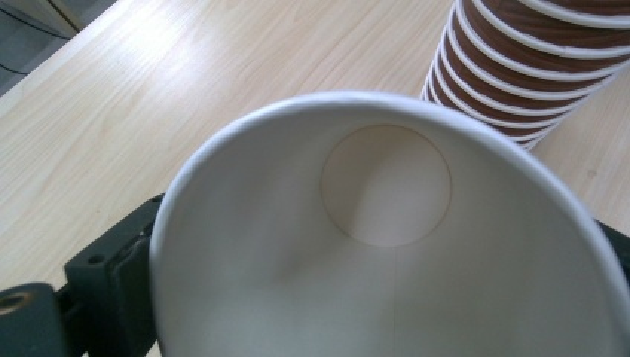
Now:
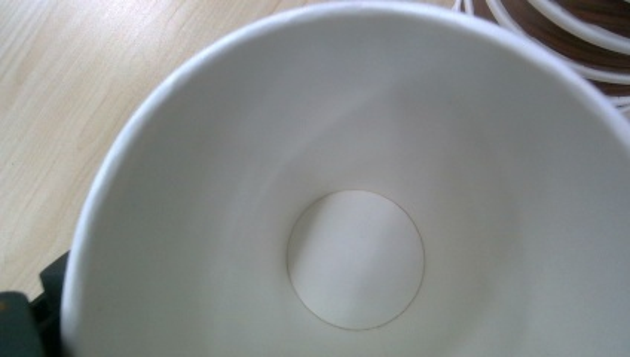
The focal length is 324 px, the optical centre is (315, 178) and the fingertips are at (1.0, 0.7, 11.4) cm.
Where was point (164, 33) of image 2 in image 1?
[212, 100]
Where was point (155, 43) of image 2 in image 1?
[207, 105]
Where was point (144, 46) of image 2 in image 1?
[200, 106]
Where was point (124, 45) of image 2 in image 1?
[185, 106]
